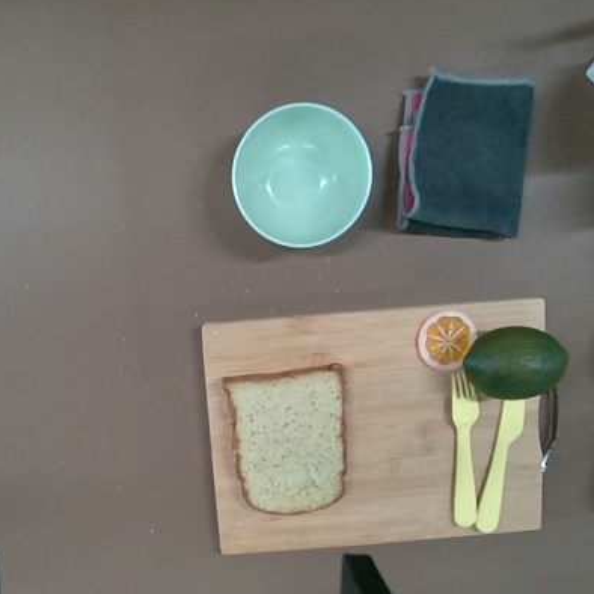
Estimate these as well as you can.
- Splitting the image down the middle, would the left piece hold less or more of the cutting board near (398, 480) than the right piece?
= less
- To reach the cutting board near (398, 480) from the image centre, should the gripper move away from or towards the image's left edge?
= away from
